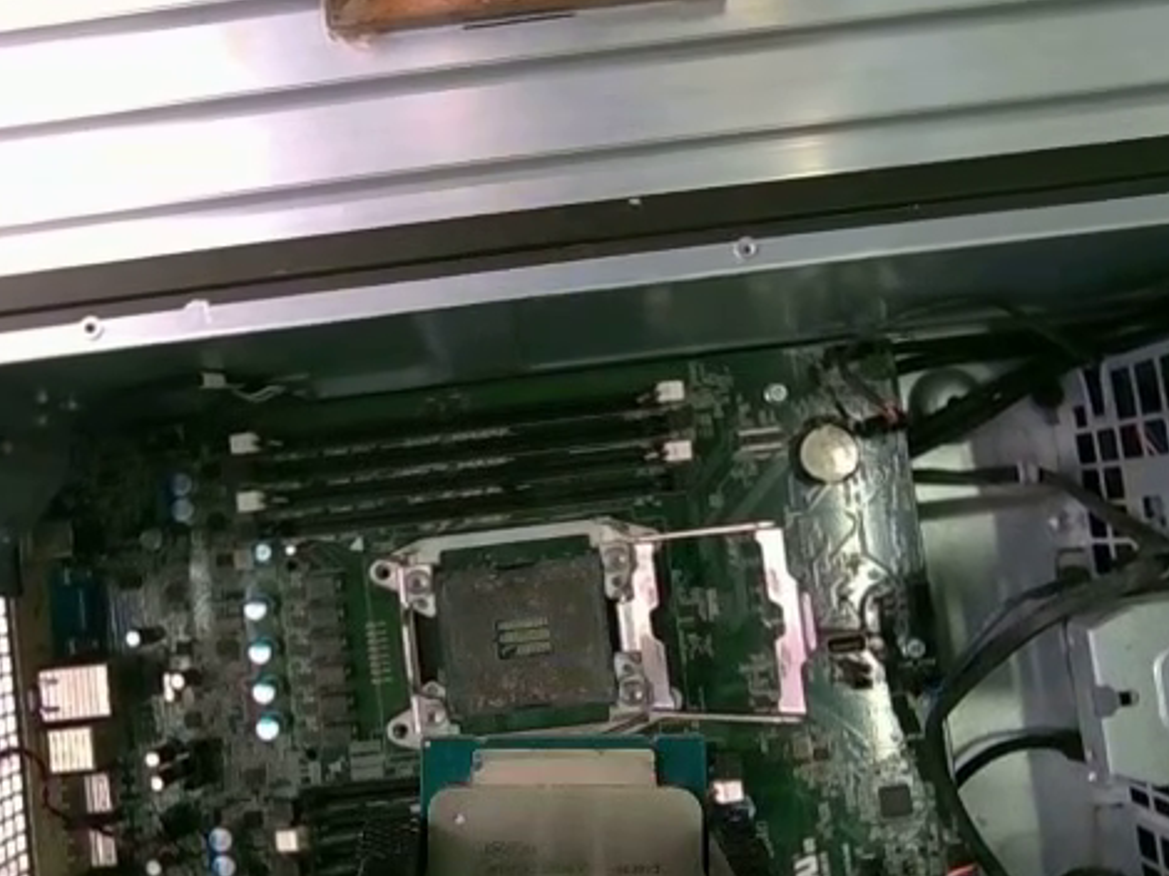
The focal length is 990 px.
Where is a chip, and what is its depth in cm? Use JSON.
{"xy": [523, 630], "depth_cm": 34.4}
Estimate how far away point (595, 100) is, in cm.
37.7
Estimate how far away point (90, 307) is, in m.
0.205
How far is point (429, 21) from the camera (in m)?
0.377
